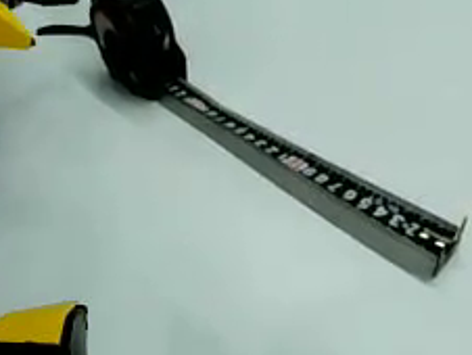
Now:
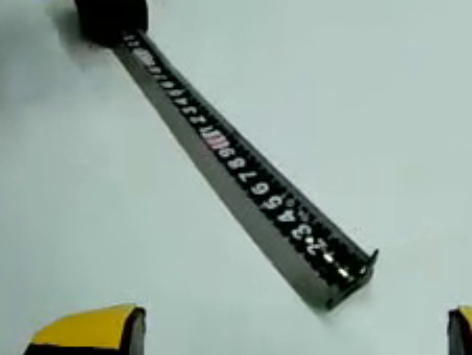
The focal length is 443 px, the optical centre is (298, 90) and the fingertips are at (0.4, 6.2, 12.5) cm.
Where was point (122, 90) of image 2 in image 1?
[180, 134]
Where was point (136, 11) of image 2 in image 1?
[176, 64]
